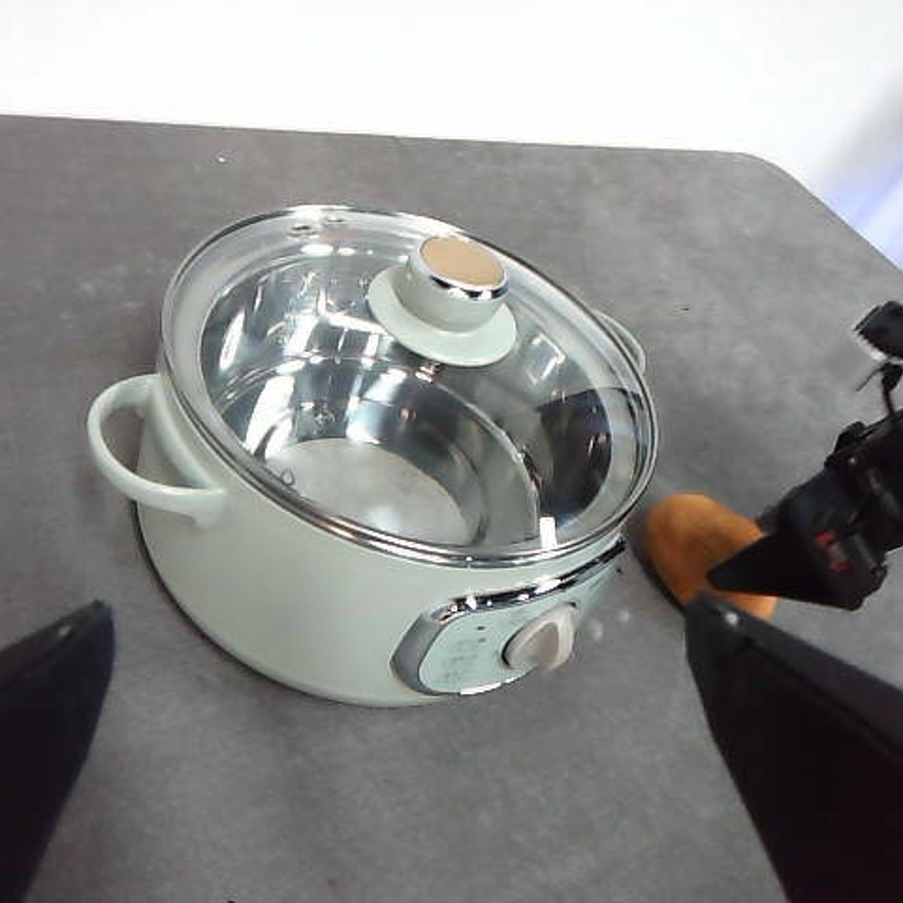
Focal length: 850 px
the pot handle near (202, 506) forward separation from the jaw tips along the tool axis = 20 cm
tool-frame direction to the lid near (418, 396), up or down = down
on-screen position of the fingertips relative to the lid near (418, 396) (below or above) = below
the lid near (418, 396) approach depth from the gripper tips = 37 cm
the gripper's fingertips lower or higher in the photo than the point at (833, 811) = higher
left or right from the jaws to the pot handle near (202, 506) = left
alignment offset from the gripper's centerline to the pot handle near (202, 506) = left 8 cm / down 7 cm
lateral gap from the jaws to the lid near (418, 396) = right 1 cm
